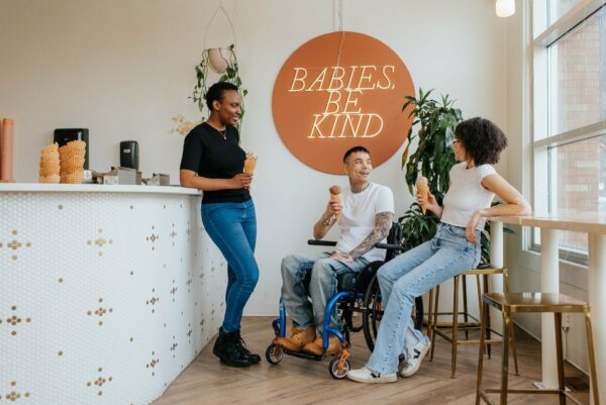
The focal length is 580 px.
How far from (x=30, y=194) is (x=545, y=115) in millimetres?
3250

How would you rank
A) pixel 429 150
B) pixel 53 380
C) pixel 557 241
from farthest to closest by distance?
1. pixel 429 150
2. pixel 557 241
3. pixel 53 380

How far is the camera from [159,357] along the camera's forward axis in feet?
9.12

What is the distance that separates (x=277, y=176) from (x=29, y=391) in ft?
9.25

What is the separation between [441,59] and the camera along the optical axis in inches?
183

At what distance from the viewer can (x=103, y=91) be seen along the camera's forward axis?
4.85 m

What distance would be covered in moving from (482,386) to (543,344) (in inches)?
15.0

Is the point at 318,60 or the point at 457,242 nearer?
the point at 457,242

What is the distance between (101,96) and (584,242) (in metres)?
3.83

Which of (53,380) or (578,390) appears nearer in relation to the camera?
(53,380)

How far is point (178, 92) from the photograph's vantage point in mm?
4812

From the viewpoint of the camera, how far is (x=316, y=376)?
3.11 m

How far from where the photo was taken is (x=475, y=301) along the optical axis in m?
4.52

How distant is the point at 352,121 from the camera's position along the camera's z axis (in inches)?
184

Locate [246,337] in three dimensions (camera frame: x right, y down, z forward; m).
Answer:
(-0.39, 0.94, 3.98)

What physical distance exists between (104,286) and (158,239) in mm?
429

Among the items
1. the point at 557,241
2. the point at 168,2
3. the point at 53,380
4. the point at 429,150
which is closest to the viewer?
the point at 53,380

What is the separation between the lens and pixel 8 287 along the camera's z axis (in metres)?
2.19

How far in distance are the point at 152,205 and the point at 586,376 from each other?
94.6 inches

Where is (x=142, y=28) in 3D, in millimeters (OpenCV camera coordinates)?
(-1346, -1461, 4840)

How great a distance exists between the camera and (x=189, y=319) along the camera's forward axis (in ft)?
10.8

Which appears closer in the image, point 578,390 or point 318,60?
point 578,390

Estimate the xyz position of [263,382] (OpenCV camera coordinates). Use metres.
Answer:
(-0.21, 0.94, 3.00)
